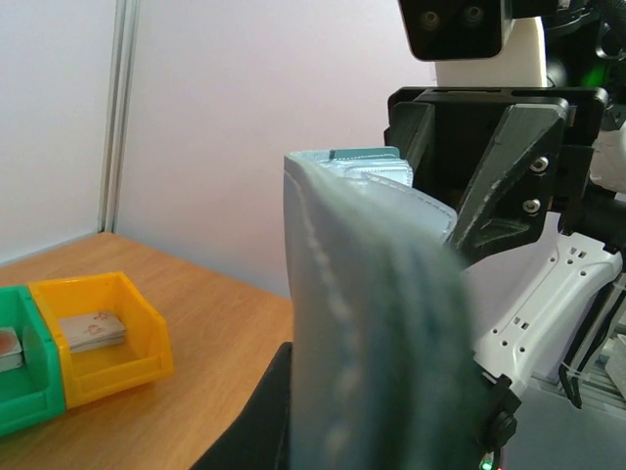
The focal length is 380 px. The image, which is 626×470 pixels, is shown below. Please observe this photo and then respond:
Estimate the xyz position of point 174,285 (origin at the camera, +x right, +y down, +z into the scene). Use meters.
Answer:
(-0.255, 0.100, 0.721)

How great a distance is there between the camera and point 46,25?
60.8cm

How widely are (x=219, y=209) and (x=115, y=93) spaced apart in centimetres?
31.4

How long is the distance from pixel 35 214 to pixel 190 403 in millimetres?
491

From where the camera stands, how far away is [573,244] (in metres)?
0.439

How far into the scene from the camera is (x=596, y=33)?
0.757ft

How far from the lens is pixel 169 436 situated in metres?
0.426

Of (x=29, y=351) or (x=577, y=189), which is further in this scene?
(x=29, y=351)

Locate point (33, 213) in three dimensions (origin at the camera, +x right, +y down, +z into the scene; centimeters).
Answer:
(-50.8, -3.4, 69.7)

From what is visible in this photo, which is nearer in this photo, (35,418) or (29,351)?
(35,418)

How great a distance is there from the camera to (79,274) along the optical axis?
26.51 inches

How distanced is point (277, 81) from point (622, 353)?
875mm

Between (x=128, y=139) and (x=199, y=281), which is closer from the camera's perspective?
(x=199, y=281)

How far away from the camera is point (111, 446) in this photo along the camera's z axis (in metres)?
0.399

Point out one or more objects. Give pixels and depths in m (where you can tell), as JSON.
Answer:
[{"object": "yellow bin", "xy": [98, 333], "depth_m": 0.520}, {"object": "holder", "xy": [372, 323]}]

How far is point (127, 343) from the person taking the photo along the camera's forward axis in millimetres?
542

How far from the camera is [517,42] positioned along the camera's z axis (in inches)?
6.52

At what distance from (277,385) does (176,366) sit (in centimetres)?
51.4
